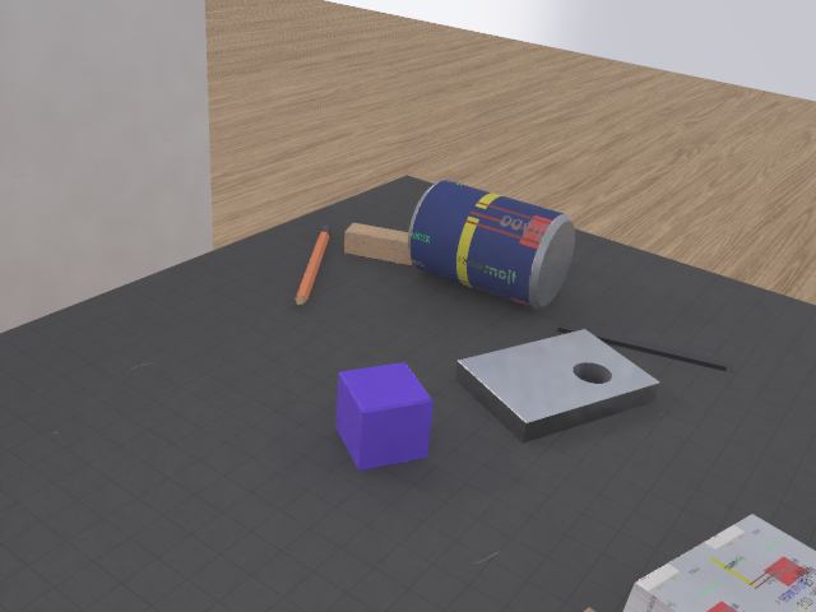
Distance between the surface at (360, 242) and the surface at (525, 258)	16 cm
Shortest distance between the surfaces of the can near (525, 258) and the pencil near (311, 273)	7 cm
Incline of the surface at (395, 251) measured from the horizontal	90 degrees
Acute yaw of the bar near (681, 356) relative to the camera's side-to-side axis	20 degrees
